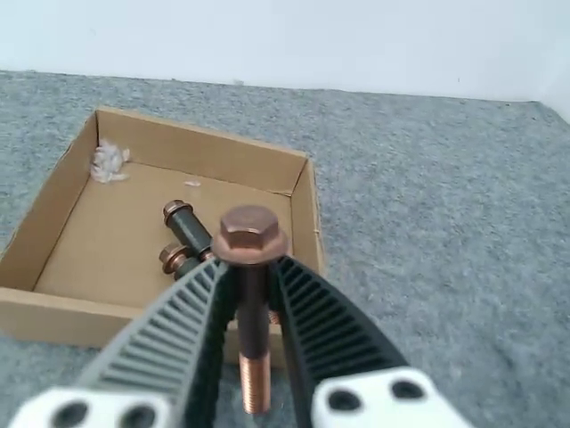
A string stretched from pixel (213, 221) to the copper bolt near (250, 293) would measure 17.1cm.
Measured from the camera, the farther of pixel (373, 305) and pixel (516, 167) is pixel (516, 167).
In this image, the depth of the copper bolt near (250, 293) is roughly 11.8cm.
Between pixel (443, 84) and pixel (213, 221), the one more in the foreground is pixel (213, 221).
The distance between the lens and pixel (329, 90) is 49.2cm.
